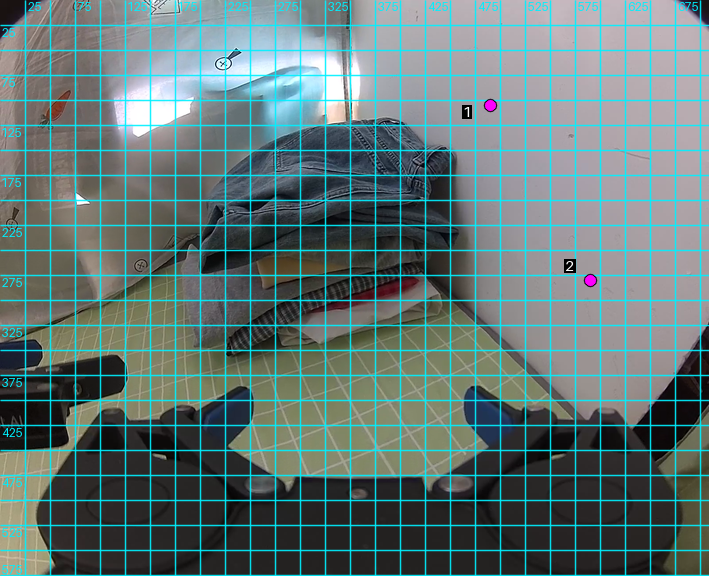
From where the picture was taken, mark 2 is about eleven inches away.
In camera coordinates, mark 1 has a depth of thirteen inches.
